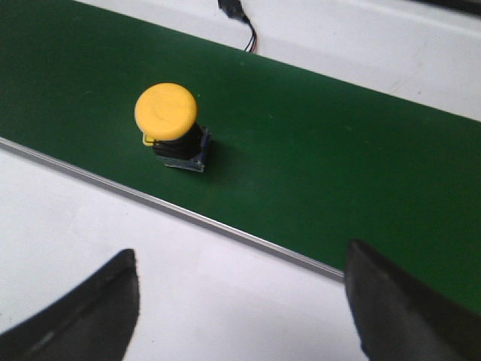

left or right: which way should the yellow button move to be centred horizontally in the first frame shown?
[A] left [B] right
[B]
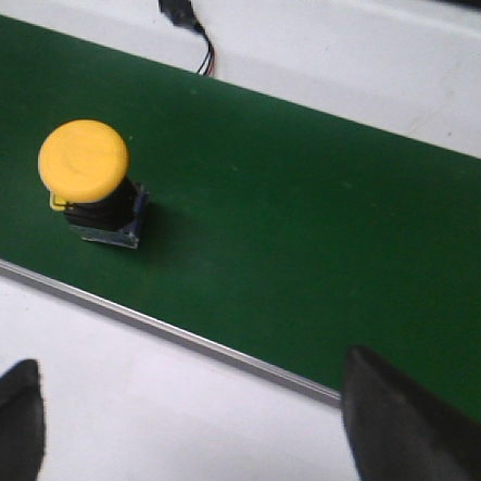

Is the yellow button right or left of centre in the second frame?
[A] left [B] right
[A]
